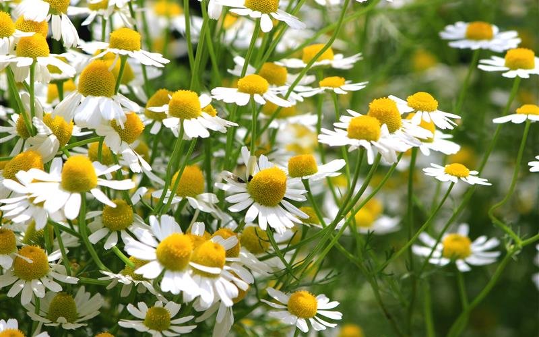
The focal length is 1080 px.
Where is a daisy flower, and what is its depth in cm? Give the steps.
Position in the image: (73, 184)
Opposite edges: (31, 189), (131, 180)
Size in pixels = √((131 − 31)² + (189 − 180)²) = 100 px
Real size ≈ 2.0 cm
Depth = focal length × real size / size in pixels = 1080 × 2.0 / 100 = 21.6 cm
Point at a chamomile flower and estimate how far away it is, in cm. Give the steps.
Position in the image: (263, 194)
Opposite edges: (224, 171), (300, 222)
Size in pixels = √((300 − 224)² + (222 − 171)²) = 92 px
Real size ≈ 2.0 cm
Depth = focal length × real size / size in pixels = 1080 × 2.0 / 92 = 23.5 cm
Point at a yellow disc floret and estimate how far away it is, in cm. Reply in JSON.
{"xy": [268, 187], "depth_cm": 23.4}
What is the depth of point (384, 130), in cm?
22.8
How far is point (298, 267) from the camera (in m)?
0.241
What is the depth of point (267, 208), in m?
0.235
